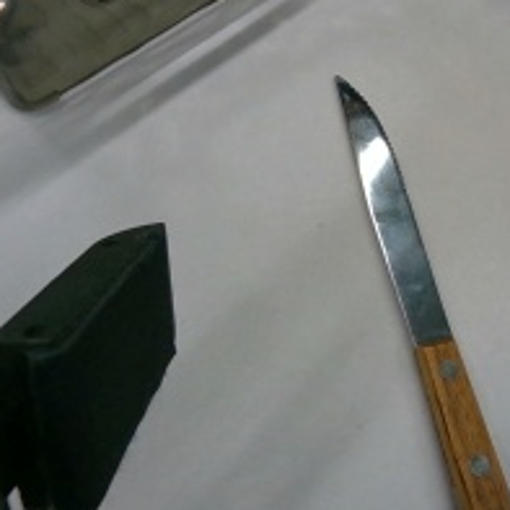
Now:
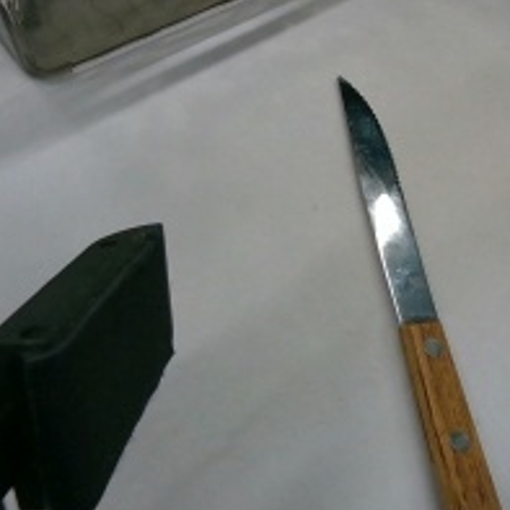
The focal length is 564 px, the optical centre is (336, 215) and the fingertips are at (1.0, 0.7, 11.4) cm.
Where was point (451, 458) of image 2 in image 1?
[471, 483]
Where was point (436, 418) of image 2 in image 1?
[454, 441]
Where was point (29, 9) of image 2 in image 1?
[6, 48]
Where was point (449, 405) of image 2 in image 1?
[467, 428]
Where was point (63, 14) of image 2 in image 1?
[43, 42]
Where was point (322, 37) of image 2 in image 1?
[316, 31]
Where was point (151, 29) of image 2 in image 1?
[137, 43]
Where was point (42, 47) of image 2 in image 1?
[26, 79]
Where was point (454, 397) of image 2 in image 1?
[472, 419]
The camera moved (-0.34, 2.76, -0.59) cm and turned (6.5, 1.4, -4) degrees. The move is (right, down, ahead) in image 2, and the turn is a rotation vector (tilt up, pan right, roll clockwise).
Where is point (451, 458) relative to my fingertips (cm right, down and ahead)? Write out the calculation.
In image 1: (471, 483)
Lens distortion: small
Corrected for the turn = (471, 483) rotated by (-6.5, -1.4, 4) degrees = (442, 574)
Shift in y = 574 − 458 = 116 px
Pixels from centre = 574 − 215 = 359 px
Depth = (focal length × move down − pixels from centre × move ahead) / shift = (564 × 2.76 − 359 × (-0.59)) / 116 = (1556.64 − (-211.81)) / 116 = 1768.45 / 116 = 15.2 cm
Right of the camera = (x − centre x) × depth / focal length = (451 − 336) × 15.2 / 564 = 3.1 cm
Down from the camera = (y − centre y) × depth / focal length = (458 − 215) × 15.2 / 564 = 6.5 cm
From the fingertips = (right, down, depth) − fingertips = (3.1, 6.5, 15.2) − (1.0, 0.7, 11.4) = (2.1, 5.8, 3.8) cm
Would closing now pinch that exact spot? no
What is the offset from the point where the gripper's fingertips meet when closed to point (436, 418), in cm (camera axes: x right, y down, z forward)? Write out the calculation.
In image 1: (454, 441)
Lens distortion: small
Corrected for the turn = (454, 441) rotated by (-6.5, -1.4, 4) degrees = (427, 526)
Shift in y = 526 − 418 = 108 px
Pixels from centre = 526 − 215 = 311 px
Depth = (focal length × move down − pixels from centre × move ahead) / shift = (564 × 2.76 − 311 × (-0.59)) / 108 = (1556.64 − (-183.49)) / 108 = 1740.13 / 108 = 16.1 cm
Right of the camera = (x − centre x) × depth / focal length = (436 − 336) × 16.1 / 564 = 2.9 cm
Down from the camera = (y − centre y) × depth / focal length = (418 − 215) × 16.1 / 564 = 5.8 cm
From the fingertips = (right, down, depth) − fingertips = (2.9, 5.8, 16.1) − (1.0, 0.7, 11.4) = (1.9, 5.1, 4.7) cm
Would closing now pinch that exact spot? no
